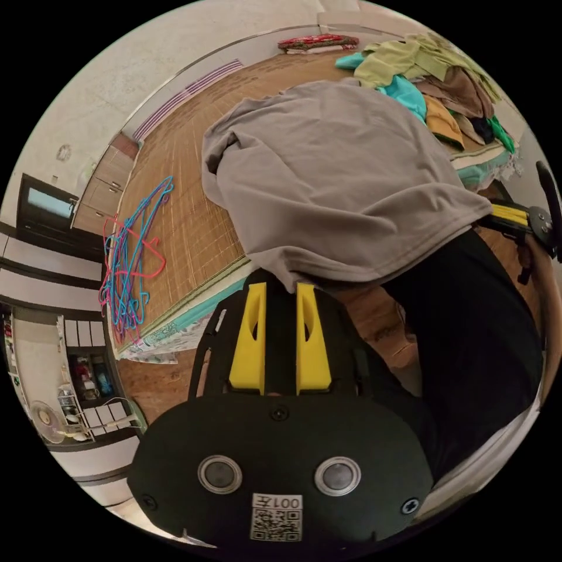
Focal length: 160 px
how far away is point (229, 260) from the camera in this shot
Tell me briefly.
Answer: The scene depth at point (229, 260) is 24.6 centimetres.
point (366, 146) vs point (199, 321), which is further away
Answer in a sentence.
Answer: Looking at point (366, 146) and point (199, 321), the one further back is point (199, 321).
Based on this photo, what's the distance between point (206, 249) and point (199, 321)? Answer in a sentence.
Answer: The real-world distance between point (206, 249) and point (199, 321) is approximately 15.1 centimetres.
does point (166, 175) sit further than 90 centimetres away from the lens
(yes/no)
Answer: no
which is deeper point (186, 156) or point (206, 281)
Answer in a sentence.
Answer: From the camera's viewpoint, the farther of point (186, 156) and point (206, 281) is point (186, 156).
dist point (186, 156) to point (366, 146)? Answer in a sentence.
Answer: The actual distance between point (186, 156) and point (366, 146) is close to 52.9 centimetres.
